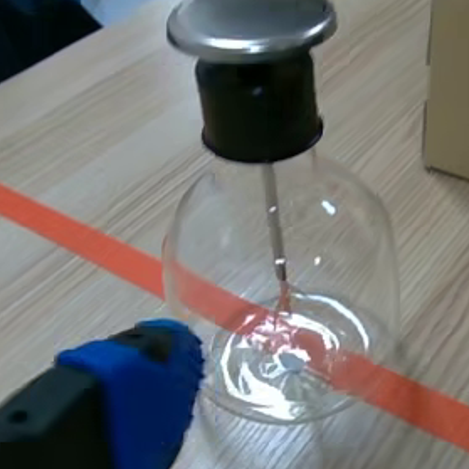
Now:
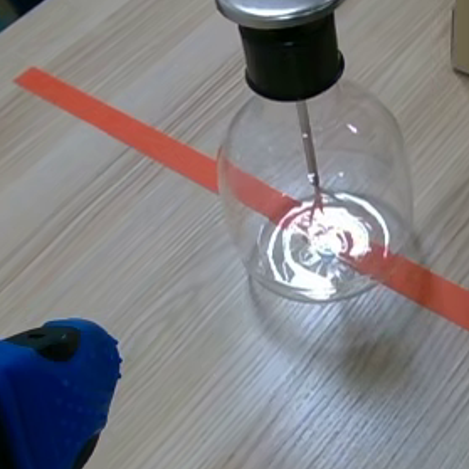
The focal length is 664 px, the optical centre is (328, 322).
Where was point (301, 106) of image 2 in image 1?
[268, 173]
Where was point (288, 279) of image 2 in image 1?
[246, 394]
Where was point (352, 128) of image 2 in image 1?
[327, 207]
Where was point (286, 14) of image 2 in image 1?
[256, 45]
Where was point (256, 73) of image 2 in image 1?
[215, 128]
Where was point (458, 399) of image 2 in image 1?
out of view
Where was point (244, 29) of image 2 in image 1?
[203, 70]
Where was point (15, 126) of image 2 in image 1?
out of view
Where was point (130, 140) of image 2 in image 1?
[59, 238]
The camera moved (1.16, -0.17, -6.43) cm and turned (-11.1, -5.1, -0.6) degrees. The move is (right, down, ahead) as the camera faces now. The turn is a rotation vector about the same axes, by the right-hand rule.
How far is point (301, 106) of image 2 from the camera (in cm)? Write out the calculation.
In image 1: (268, 173)
Lens distortion: small
With the camera's turn undone = (268, 173) rotated by (11.1, 5.1, 0.6) degrees = (328, 30)
Shift in y = 30 - 106 = -76 px
Pixels from centre = 30 - 322 = -292 px
Depth = (focal length · move down - pixels from centre · move ahead) / shift = (664 · (-0.17) - (-292) · (-6.43)) / (-76) = (-112.88 - 1877.56) / (-76) = -1990.44 / (-76) = 26.2 cm
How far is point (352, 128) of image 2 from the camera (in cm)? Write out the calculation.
In image 1: (327, 207)
Lens distortion: small
With the camera's turn undone = (327, 207) rotated by (11.1, 5.1, 0.6) degrees = (390, 68)
Shift in y = 68 - 128 = -60 px
Pixels from centre = 68 - 322 = -254 px
Depth = (focal length · move down - pixels from centre · move ahead) / shift = (664 · (-0.17) - (-254) · (-6.43)) / (-60) = (-112.88 - 1633.22) / (-60) = -1746.1 / (-60) = 29.1 cm
